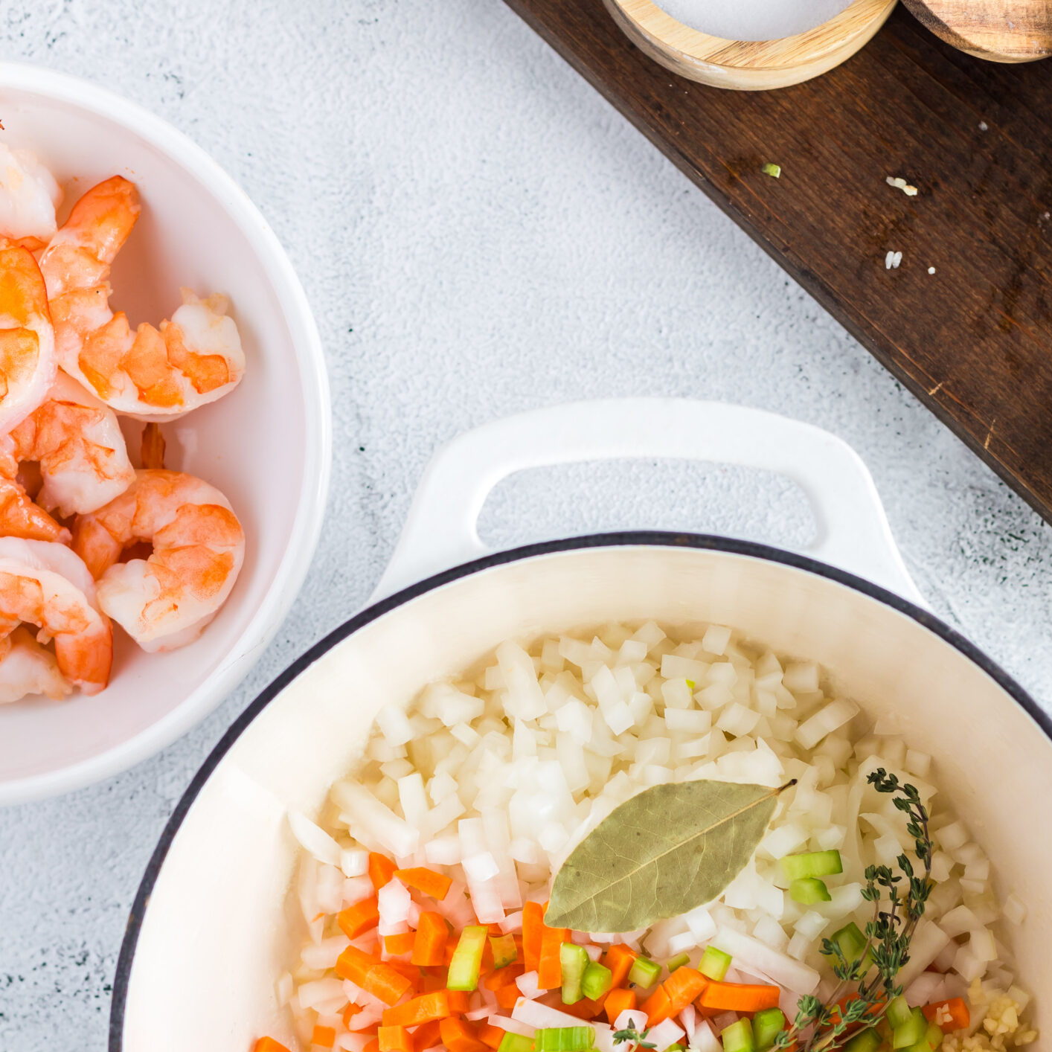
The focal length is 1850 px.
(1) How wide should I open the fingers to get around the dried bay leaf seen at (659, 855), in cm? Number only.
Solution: 3
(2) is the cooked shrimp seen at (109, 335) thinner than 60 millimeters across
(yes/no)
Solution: yes
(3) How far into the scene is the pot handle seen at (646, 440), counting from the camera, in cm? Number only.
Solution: 44
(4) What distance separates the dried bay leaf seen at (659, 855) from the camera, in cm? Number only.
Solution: 46
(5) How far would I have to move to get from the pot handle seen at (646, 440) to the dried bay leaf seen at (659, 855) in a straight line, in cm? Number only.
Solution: 10
